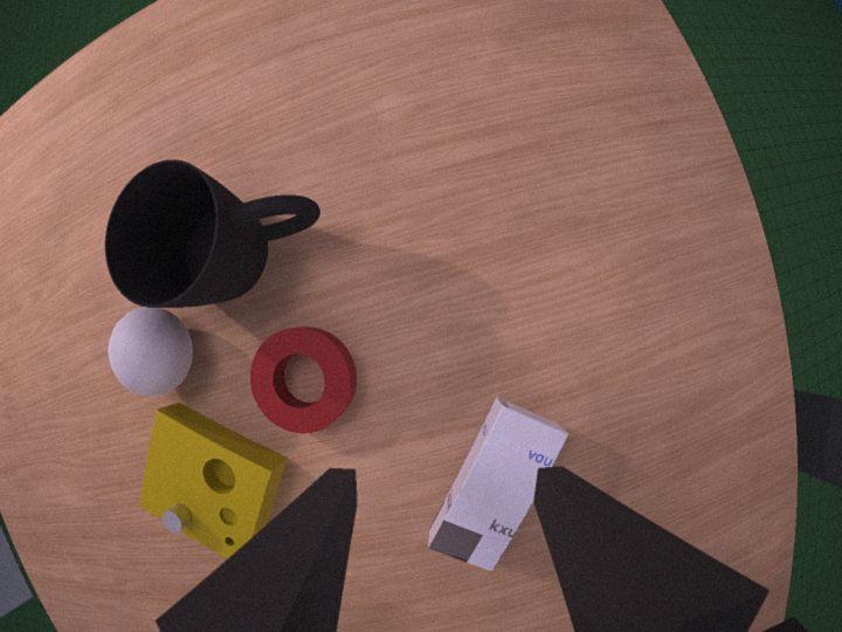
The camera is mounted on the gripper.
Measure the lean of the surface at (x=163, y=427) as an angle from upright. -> 90 deg
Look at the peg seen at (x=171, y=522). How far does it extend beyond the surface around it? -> 1.4 centimeters
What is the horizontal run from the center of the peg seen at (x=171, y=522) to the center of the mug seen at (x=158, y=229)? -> 17.4 centimeters
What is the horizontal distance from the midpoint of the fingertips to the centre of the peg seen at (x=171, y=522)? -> 18.7 centimeters
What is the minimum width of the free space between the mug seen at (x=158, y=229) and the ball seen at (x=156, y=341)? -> 1.2 centimeters
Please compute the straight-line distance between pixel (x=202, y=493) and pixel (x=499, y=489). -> 18.2 centimeters
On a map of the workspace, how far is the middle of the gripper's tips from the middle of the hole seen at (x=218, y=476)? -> 14.4 centimeters
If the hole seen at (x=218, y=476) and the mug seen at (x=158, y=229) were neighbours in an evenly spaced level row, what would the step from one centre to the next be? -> 14.0 centimeters
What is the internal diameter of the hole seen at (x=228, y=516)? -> 1.3 centimeters
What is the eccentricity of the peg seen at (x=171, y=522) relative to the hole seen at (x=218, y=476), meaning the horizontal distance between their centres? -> 4.6 centimeters
